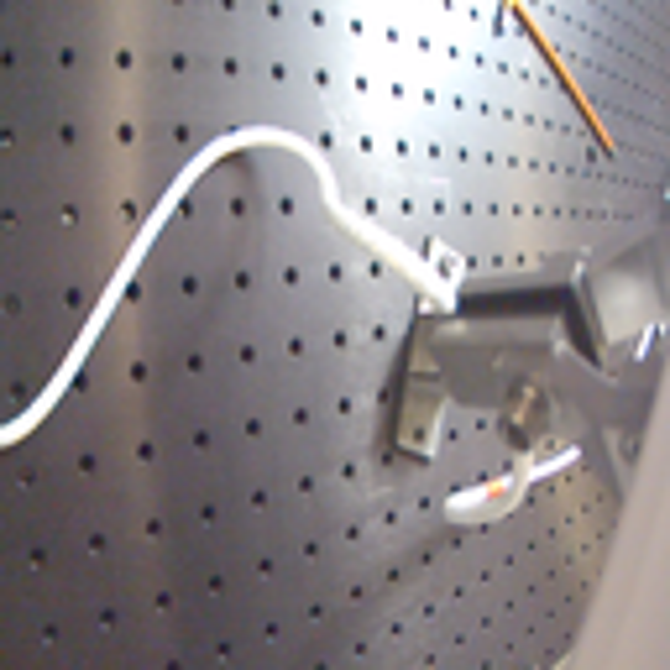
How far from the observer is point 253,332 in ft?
0.794

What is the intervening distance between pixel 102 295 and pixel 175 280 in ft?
0.104

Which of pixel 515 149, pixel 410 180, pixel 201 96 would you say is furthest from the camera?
pixel 515 149

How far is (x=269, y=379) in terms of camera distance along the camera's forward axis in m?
0.246

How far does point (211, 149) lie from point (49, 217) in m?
0.071

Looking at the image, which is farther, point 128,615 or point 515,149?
point 515,149

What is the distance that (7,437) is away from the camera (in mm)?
176

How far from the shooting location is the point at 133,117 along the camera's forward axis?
0.689 feet

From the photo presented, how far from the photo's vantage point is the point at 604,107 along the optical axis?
431 mm

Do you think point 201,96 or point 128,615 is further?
point 201,96

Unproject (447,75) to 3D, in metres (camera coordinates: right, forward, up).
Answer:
(0.065, 0.315, 0.120)

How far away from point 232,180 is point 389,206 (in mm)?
89

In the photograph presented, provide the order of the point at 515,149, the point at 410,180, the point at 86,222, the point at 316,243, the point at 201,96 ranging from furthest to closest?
the point at 515,149
the point at 410,180
the point at 316,243
the point at 201,96
the point at 86,222

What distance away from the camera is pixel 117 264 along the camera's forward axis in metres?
0.207

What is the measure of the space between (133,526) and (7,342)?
75mm

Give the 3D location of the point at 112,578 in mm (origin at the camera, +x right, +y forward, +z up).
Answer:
(-92, 203, -73)

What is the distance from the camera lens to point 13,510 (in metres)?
0.181

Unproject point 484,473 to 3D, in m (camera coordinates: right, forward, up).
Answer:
(0.090, 0.334, -0.063)

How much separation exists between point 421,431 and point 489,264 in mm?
95

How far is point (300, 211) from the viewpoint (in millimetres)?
256

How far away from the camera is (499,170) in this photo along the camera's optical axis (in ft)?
1.118

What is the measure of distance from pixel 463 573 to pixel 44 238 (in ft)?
0.871

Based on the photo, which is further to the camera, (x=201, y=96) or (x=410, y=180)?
(x=410, y=180)
